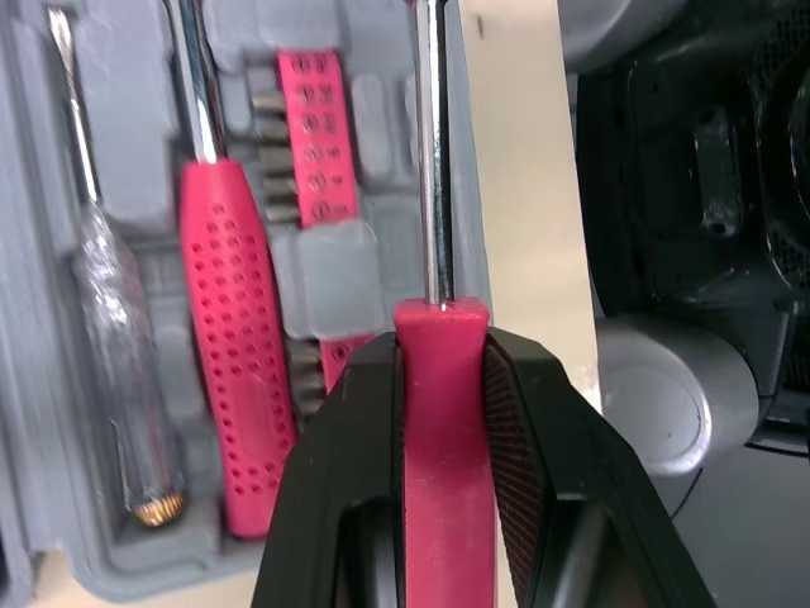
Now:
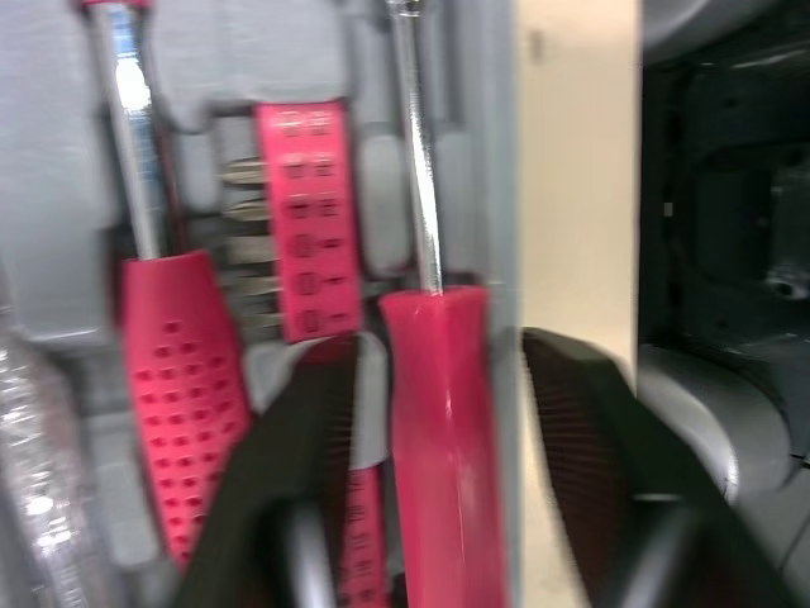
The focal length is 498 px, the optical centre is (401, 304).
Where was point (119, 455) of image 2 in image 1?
[173, 322]
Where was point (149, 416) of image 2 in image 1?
[200, 279]
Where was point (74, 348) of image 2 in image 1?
[142, 235]
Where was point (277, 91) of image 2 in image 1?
[292, 42]
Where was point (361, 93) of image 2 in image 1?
[349, 47]
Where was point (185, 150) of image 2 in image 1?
[226, 86]
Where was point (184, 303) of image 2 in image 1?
[226, 193]
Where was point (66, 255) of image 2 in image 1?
[142, 158]
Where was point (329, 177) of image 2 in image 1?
[330, 101]
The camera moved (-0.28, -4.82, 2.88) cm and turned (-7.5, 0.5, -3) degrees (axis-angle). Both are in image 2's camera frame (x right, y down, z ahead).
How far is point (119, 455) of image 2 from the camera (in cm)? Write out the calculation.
Match in image 1: (173, 322)
Lens distortion: small
Corrected for the turn = (173, 322) rotated by (7.5, -0.5, 3) degrees = (168, 244)
Disparity in y = 244 − 455 = -211 px
Pixels from centre = 244 − 304 = -60 px
Depth = (focal length × move down − pixels from centre × move ahead) ÷ disparity = (498 × (-4.82) − (-60) × 2.88) ÷ (-211) = (-2400.36 − (-172.8)) ÷ (-211) = -2227.56 ÷ (-211) = 10.6 cm
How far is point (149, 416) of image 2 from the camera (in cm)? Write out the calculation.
Match in image 1: (200, 279)
Lens distortion: small
Corrected for the turn = (200, 279) rotated by (7.5, -0.5, 3) degrees = (195, 202)
Disparity in y = 202 − 416 = -214 px
Pixels from centre = 202 − 304 = -102 px
Depth = (focal length × move down − pixels from centre × move ahead) ÷ disparity = (498 × (-4.82) − (-102) × 2.88) ÷ (-214) = (-2400.36 − (-293.76)) ÷ (-214) = -2106.6 ÷ (-214) = 9.8 cm
